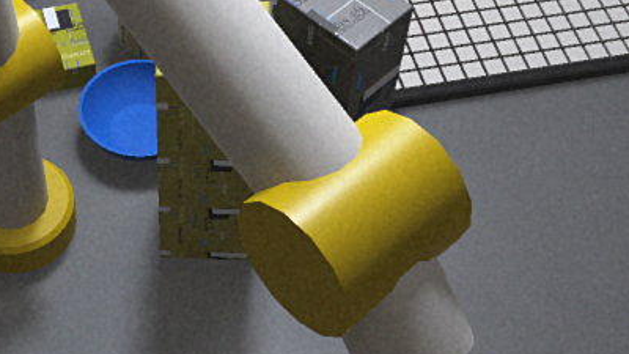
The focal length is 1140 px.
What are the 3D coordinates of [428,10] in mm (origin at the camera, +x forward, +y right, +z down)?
(1033, 102, -150)

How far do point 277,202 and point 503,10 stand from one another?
0.621m

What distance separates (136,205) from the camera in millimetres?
901

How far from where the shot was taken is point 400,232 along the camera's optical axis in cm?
47.7

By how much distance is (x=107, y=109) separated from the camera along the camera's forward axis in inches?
37.18

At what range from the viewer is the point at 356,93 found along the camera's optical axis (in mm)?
791

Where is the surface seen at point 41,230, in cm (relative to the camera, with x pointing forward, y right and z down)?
(83.8, -20.2, 4.0)

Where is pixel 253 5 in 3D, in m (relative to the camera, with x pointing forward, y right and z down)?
(0.490, -0.026, -0.074)

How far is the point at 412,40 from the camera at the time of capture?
1.010 m

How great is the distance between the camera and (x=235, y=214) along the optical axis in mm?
830

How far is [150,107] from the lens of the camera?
0.955 metres

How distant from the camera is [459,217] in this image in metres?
0.499

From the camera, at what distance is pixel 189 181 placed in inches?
31.31
